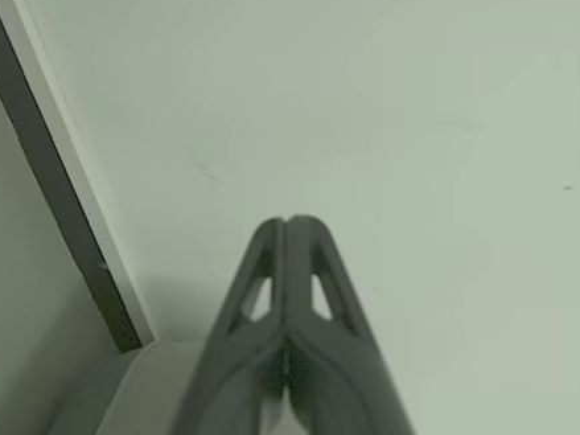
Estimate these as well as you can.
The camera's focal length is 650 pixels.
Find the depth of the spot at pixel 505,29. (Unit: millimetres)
421 mm.
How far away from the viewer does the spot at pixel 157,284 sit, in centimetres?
64.2 cm.
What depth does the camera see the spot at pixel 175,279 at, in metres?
0.632 m.
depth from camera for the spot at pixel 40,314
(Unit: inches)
23.1 in.
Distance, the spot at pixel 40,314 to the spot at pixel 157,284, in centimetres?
11.5 cm.
